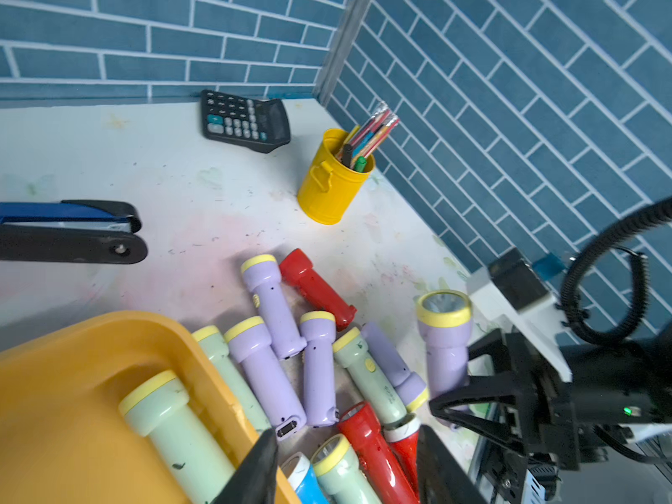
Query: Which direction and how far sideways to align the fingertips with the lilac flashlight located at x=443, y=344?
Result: From here, 3.4 inches to the right.
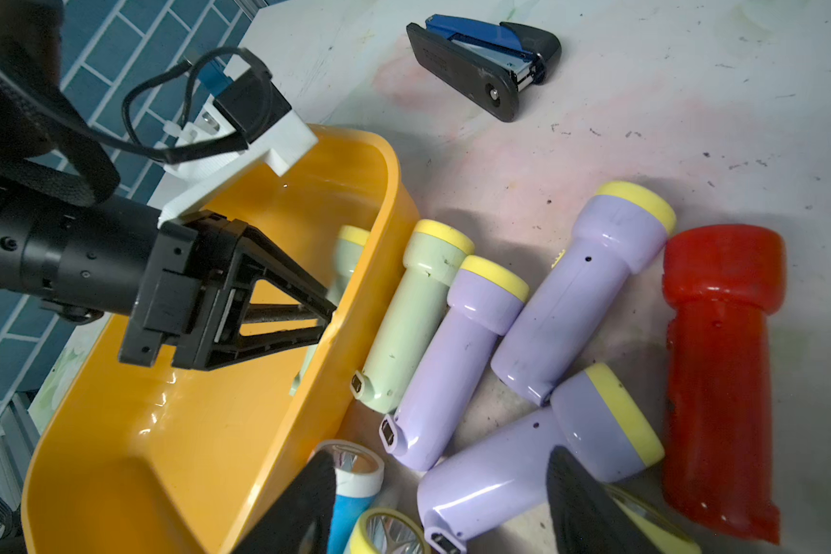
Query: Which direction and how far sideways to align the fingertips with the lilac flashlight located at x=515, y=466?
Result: From here, 1.6 inches to the right.
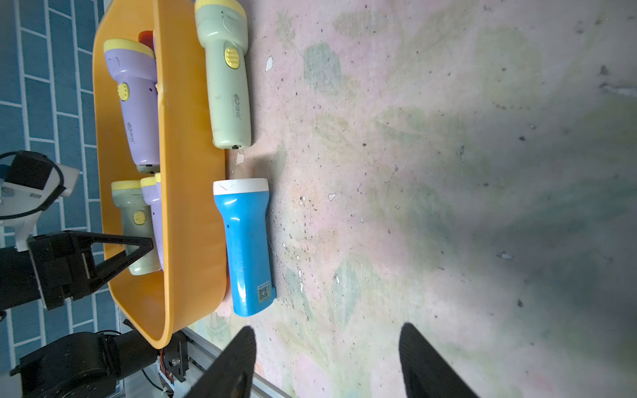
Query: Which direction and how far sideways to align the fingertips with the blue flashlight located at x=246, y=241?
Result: From here, 2.6 inches to the left.
